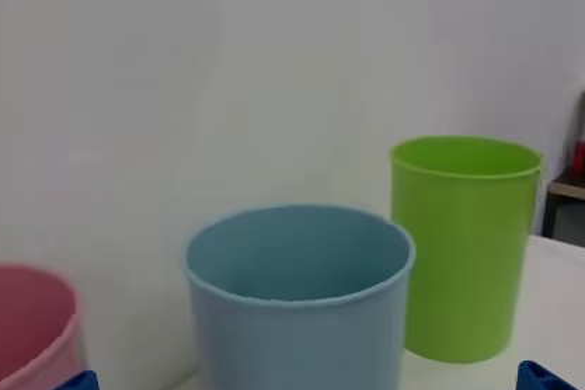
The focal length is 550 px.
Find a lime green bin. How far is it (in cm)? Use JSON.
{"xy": [470, 219], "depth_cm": 55.4}
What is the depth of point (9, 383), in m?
0.262
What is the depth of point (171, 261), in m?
0.557
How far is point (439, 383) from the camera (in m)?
0.593
